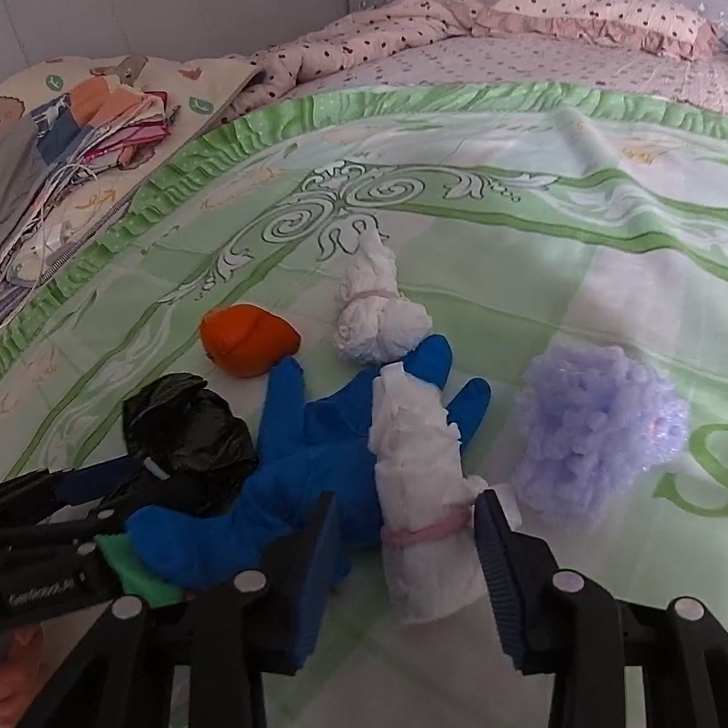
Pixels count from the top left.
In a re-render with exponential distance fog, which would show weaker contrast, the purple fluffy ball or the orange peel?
the orange peel

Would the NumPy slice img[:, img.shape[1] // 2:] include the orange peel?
no

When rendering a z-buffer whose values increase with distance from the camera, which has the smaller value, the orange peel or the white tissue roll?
the white tissue roll

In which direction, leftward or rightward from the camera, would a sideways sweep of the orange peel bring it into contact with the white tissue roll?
rightward

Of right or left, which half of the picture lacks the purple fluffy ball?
left

